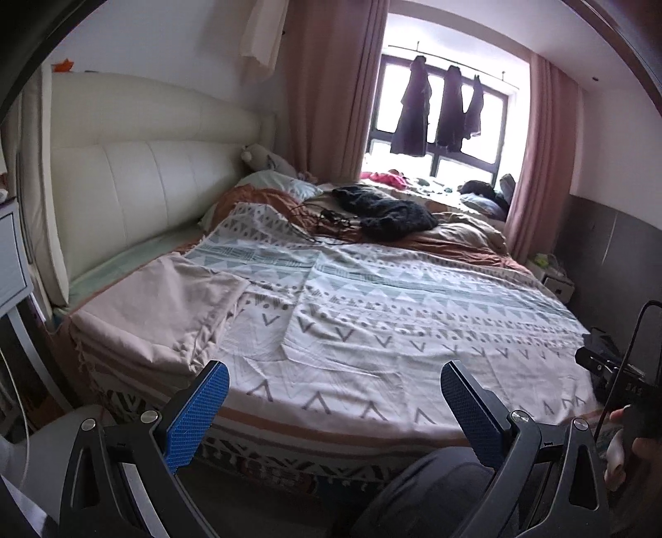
Q: Does this frame include the large patterned cloth?
A: yes
Q: Tell me how far it is between the point at (455, 91) and the cream padded headboard @ (124, 186).
A: The point at (455, 91) and the cream padded headboard @ (124, 186) sit about 250.9 cm from each other.
Q: Along the viewing direction, how far away is the point at (257, 390)?
A: Looking through the camera, the point at (257, 390) is about 32.2 cm away.
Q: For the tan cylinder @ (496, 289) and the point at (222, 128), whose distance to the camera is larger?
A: This image doesn't seem to have a tan cylinder in it.
